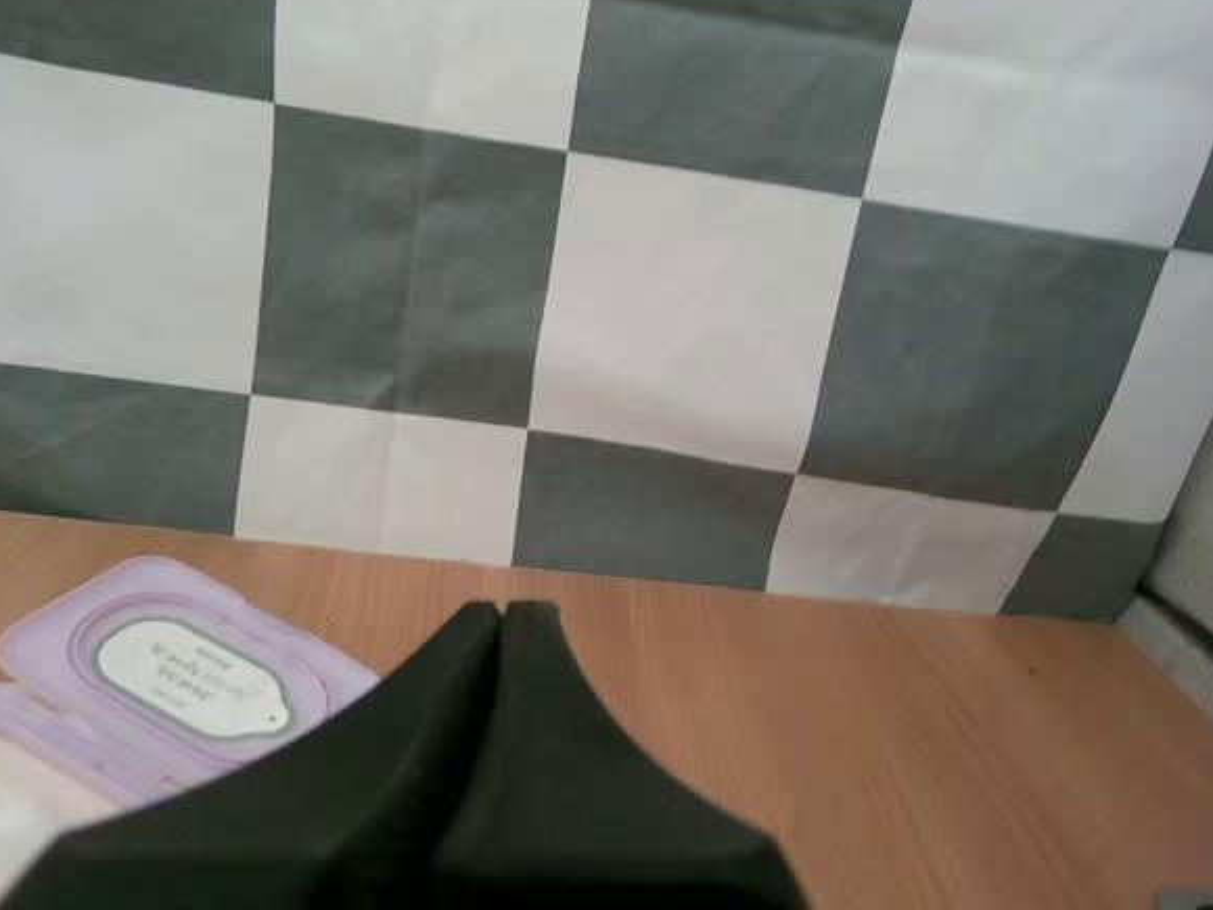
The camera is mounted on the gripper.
Give me a length estimate for the white label located at (164,664). (in m)

Approximately 0.066 metres.

